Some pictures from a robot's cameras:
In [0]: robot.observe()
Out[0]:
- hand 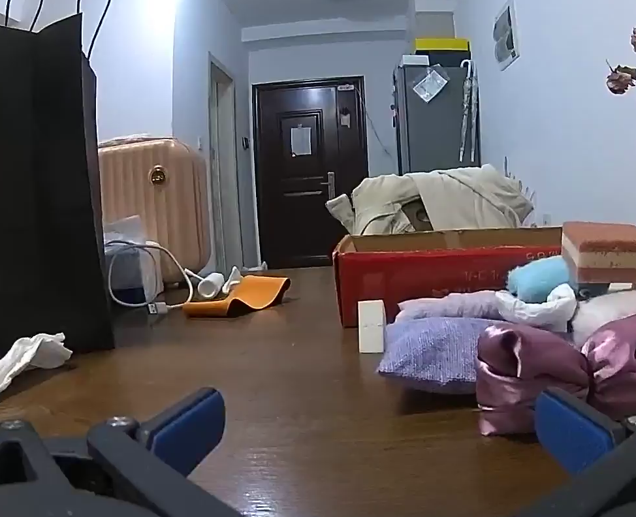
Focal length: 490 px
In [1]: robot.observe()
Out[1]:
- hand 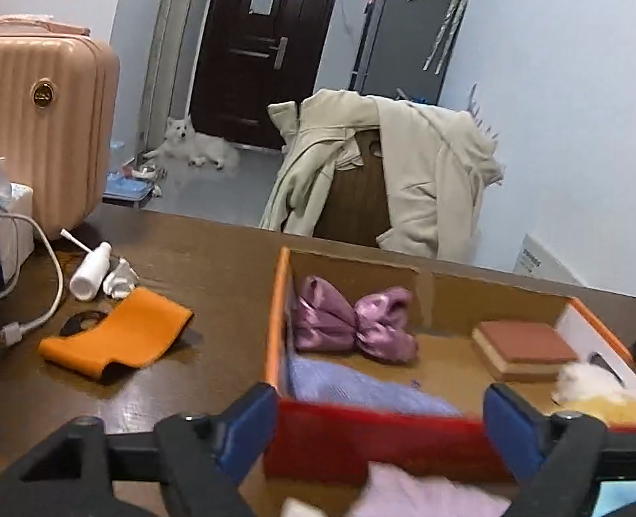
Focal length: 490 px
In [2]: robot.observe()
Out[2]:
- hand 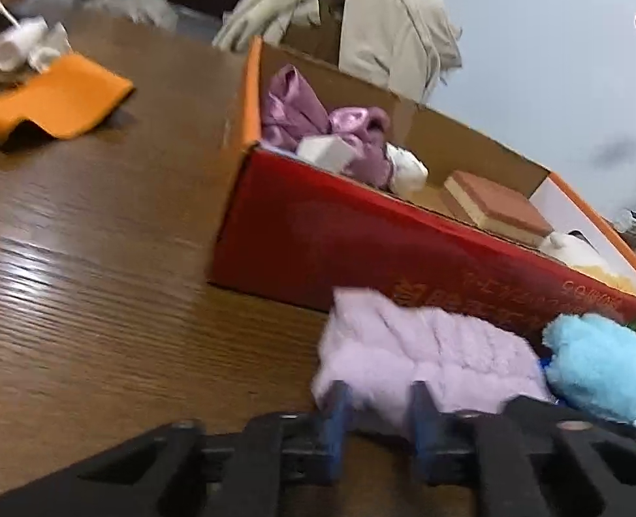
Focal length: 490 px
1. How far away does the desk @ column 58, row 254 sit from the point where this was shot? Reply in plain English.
It's 19.5 cm away.
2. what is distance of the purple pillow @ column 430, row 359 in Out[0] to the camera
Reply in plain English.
Its depth is about 27.0 cm.
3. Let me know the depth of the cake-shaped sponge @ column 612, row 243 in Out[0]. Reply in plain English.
Maybe 29.9 cm.
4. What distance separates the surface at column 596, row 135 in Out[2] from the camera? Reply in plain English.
105.1 cm from the camera.
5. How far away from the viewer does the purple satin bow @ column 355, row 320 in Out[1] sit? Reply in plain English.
Depth: 43.8 cm.
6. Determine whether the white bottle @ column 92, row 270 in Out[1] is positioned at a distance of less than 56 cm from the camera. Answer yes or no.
Yes.
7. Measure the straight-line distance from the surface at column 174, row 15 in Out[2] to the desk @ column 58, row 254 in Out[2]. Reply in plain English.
~398.0 cm
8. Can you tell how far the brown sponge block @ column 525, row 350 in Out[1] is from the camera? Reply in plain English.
Looks like 44.8 cm.
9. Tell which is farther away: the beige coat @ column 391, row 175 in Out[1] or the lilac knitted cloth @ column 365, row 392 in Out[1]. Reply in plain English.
I'd go with the beige coat.
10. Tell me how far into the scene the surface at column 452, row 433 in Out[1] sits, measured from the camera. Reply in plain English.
Around 27.9 cm.
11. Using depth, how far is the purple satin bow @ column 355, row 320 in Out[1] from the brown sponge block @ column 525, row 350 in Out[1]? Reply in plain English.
About 17.5 cm apart.
